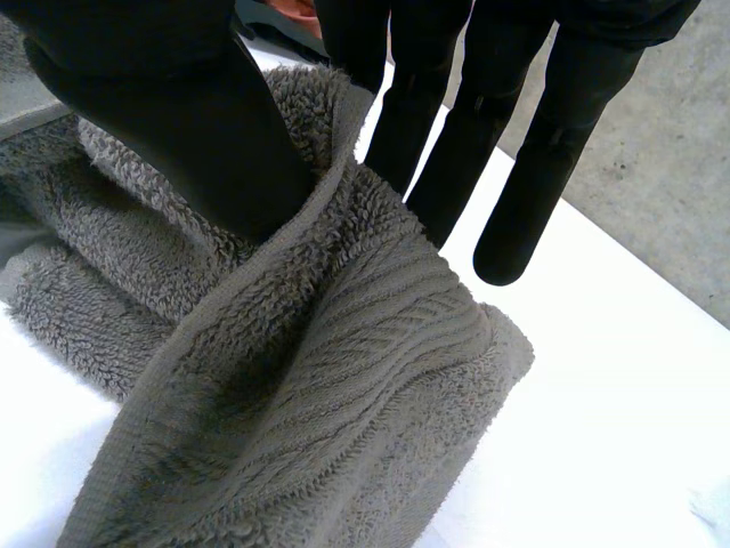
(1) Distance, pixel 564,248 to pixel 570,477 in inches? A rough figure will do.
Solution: 12
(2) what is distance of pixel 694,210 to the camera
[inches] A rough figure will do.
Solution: 22
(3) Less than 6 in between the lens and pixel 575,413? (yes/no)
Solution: no
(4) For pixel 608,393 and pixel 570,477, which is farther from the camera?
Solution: pixel 608,393
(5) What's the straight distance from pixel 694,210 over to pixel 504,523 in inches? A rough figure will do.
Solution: 21
